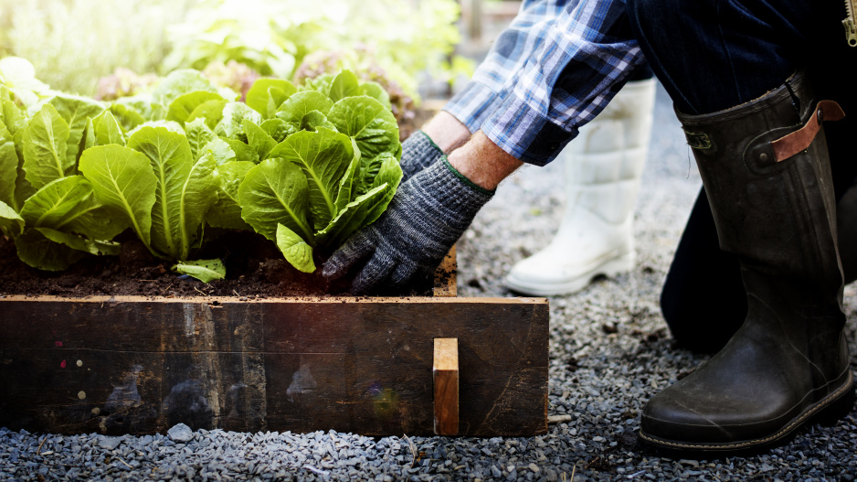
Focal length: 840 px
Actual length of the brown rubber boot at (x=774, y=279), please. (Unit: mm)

~381 mm

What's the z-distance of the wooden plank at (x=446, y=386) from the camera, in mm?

~791 mm

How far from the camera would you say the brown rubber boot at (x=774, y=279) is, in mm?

~860 mm

